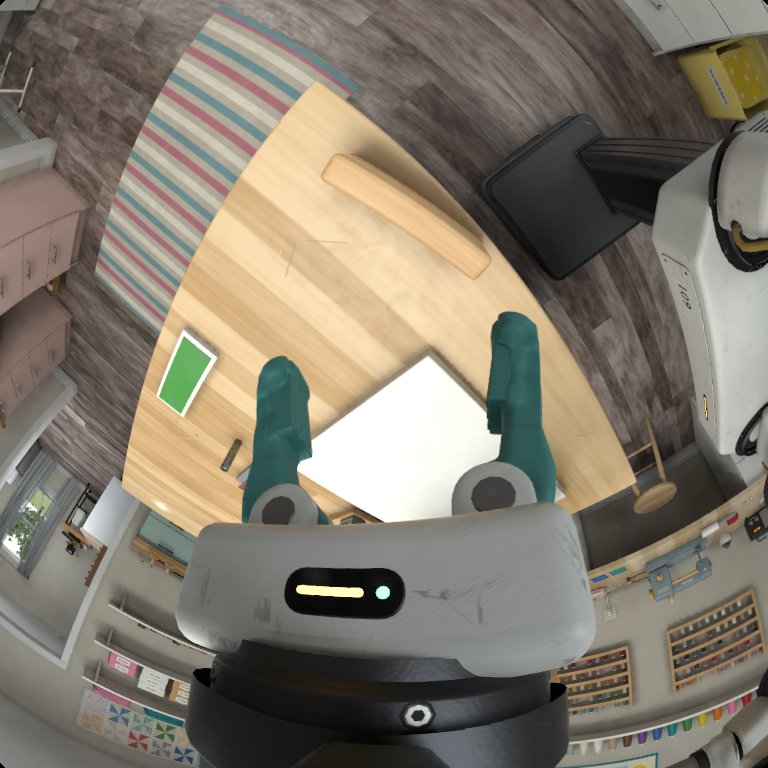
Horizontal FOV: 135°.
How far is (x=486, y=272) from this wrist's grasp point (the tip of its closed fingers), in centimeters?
25.6

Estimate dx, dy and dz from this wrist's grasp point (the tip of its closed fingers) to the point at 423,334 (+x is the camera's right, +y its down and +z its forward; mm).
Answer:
(44, -49, 263)

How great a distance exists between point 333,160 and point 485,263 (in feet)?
0.493

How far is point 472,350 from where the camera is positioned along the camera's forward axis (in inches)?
15.37

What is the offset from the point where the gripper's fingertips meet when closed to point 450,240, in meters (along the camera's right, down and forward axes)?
(0.050, -0.106, 0.120)

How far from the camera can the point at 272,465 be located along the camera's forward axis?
0.087 metres

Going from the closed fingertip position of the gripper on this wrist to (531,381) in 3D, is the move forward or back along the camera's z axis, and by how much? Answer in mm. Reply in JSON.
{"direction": "back", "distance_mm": 37}

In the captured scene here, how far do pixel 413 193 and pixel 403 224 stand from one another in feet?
0.158

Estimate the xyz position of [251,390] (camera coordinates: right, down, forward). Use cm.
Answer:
(-20.8, 1.0, 48.1)

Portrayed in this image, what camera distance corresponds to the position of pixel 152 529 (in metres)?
1.650

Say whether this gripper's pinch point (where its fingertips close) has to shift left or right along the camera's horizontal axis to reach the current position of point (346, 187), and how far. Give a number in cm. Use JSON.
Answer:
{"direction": "left", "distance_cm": 3.3}

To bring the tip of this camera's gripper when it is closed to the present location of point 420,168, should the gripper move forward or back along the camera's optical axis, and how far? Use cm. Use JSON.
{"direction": "forward", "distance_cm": 14.6}

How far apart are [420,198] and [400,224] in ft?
0.151

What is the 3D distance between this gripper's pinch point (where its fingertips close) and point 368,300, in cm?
26.0

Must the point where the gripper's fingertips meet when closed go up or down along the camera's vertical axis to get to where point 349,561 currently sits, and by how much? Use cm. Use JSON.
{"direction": "down", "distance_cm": 3.8}

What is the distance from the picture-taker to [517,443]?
0.071 meters

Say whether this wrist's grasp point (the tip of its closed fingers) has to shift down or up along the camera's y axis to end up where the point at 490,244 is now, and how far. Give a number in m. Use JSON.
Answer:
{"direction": "up", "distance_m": 0.135}

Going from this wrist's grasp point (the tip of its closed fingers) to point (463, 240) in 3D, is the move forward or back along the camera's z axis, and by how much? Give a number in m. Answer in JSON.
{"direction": "forward", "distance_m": 0.119}

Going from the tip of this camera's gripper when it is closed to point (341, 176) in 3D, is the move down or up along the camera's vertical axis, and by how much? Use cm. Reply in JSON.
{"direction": "up", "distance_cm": 15.3}

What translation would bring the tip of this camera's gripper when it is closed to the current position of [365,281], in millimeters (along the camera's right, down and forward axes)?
(-24, -104, 230)
